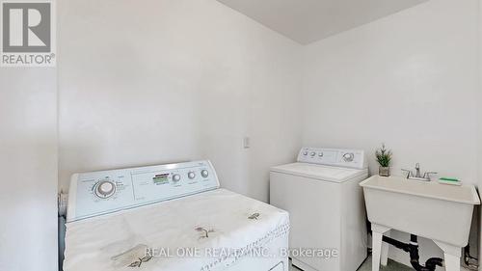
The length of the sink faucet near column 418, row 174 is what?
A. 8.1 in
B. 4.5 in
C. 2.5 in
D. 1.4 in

A

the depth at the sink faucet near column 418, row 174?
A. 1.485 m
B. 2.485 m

A

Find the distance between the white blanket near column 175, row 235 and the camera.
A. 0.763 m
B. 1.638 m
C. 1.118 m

A

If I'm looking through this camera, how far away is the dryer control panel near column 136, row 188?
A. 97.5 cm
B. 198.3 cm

A

